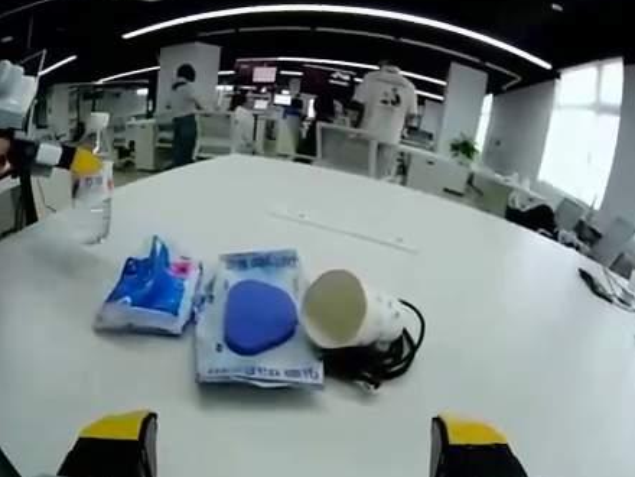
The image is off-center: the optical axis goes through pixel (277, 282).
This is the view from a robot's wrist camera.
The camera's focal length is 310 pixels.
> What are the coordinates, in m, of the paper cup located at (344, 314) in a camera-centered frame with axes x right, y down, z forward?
(0.045, 0.025, 0.249)
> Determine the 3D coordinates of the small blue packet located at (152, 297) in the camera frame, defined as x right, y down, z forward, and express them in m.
(-0.144, 0.013, 0.297)
